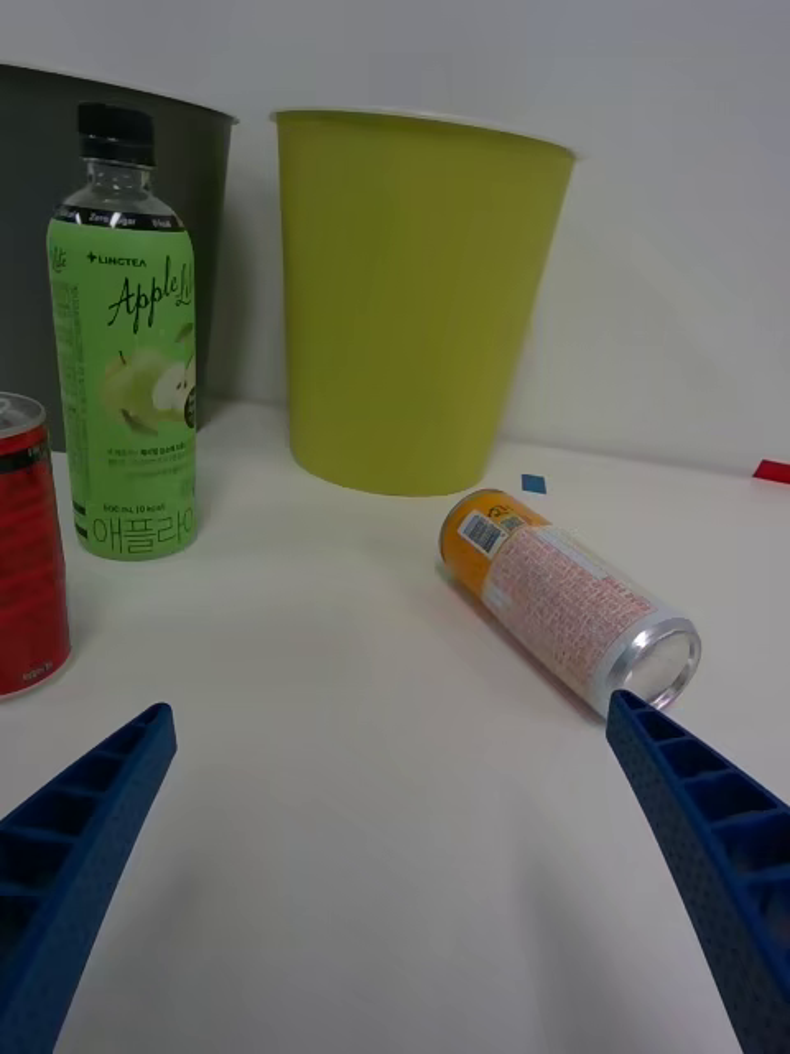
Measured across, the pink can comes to 5.4 cm.
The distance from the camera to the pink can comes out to 27.4 cm.
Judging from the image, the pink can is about 14.0 cm long.
